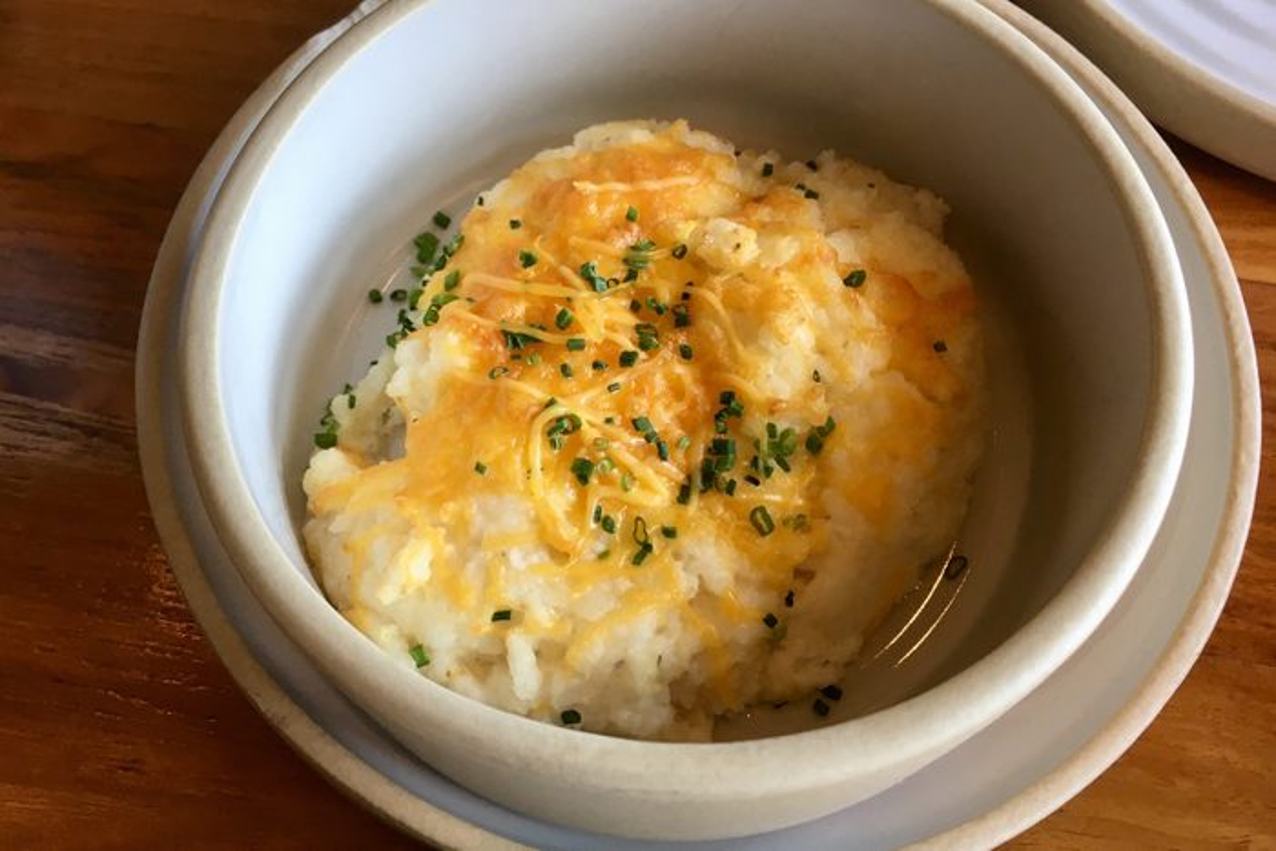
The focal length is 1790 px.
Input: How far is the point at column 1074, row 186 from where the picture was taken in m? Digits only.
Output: 0.267
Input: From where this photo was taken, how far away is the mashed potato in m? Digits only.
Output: 0.264
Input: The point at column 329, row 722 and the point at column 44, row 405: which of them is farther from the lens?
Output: point at column 44, row 405
